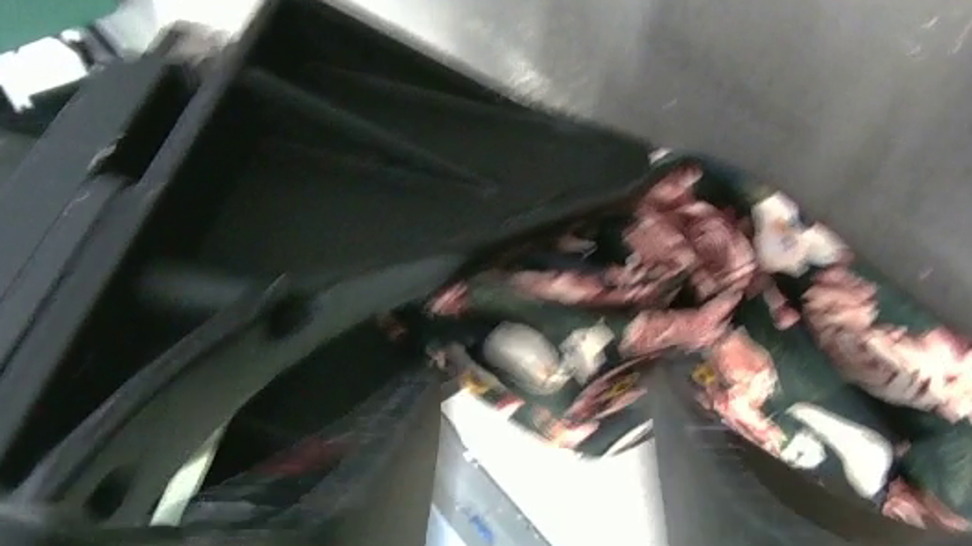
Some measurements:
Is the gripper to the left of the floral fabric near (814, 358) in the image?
Yes
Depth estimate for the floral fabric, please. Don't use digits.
One hundred forty-two millimetres
